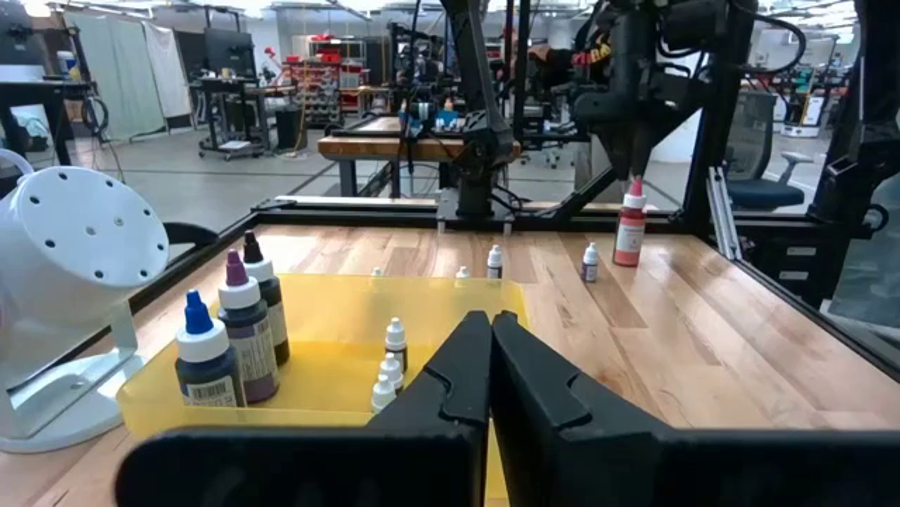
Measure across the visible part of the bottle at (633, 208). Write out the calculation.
Real span ≈ 12.0 cm
Endpoints: (625, 265), (638, 176)
Span in the image = √((638 − 625)² + (265 − 176)²) = 90 px
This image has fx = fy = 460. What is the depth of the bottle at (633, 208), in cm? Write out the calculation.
Depth = focal length × real span / span in the image = 460 × 12.0 / 90 = 61.3 cm
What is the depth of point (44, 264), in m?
0.27
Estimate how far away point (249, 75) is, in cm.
441.5
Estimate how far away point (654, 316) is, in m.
0.49
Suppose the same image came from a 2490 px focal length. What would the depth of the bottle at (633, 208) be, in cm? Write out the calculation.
Depth = focal length × real span / span in the image = 2490 × 12.0 / 90 = 332.0 cm
